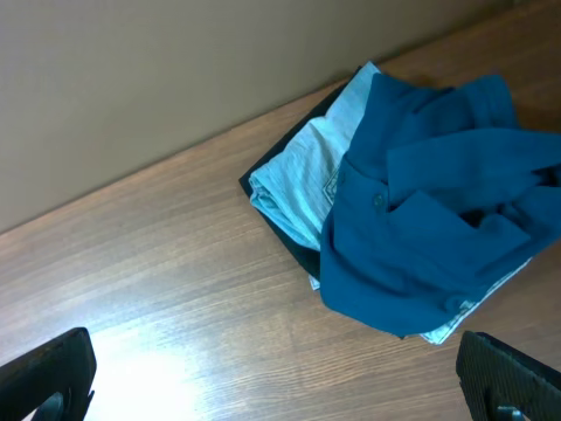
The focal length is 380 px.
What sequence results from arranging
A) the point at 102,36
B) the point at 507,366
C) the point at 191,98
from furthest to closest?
the point at 191,98, the point at 102,36, the point at 507,366

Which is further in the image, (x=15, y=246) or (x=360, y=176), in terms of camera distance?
(x=15, y=246)

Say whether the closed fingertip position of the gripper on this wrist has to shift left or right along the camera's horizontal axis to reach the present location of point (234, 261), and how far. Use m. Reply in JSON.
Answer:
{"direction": "left", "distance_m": 0.063}

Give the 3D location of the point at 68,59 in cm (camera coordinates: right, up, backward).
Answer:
(-21.9, 15.6, -39.0)

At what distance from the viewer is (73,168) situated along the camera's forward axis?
0.56m

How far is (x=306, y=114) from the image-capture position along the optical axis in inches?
22.00

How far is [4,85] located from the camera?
0.40 meters

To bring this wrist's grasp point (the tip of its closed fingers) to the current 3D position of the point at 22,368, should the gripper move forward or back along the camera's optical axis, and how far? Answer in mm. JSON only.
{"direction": "back", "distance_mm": 25}

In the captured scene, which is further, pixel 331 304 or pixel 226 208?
pixel 226 208

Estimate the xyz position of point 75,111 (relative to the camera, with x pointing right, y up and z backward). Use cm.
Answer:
(-24.9, 12.0, -46.0)

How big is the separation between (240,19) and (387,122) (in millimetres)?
198

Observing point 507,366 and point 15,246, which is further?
point 15,246

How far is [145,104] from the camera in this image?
0.49 metres

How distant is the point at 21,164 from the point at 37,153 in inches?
1.27

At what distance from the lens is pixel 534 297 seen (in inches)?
15.84

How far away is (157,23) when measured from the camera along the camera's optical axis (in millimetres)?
384

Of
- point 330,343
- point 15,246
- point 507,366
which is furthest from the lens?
point 15,246

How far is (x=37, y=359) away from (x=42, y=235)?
2.173 feet

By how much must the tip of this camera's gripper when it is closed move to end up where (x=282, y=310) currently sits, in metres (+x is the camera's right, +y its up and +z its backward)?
(0.002, -0.091, -0.384)

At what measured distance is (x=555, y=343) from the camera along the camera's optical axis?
0.39 metres

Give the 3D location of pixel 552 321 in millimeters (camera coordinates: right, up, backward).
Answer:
(285, -116, -391)

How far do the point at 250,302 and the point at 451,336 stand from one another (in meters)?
0.24

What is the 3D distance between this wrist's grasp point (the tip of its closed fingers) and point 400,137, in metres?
0.28

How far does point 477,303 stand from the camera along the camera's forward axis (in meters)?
0.37

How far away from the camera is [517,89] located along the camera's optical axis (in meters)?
0.48

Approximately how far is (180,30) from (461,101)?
0.955ft

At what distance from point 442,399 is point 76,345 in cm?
41.7
